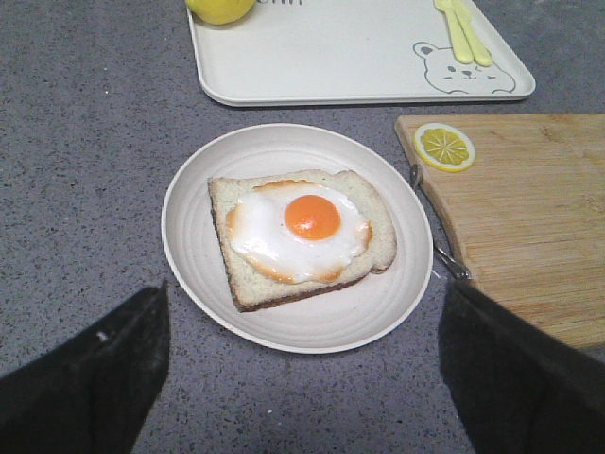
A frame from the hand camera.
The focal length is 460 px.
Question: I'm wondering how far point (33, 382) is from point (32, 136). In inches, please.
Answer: That's roughly 14.1 inches.

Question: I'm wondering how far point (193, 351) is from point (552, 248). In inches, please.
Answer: That's roughly 11.8 inches.

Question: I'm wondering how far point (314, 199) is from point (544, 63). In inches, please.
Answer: That's roughly 16.3 inches.

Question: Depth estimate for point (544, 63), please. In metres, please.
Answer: 0.582 metres.

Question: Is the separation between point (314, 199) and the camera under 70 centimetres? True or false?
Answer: true

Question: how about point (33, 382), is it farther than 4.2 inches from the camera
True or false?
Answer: false

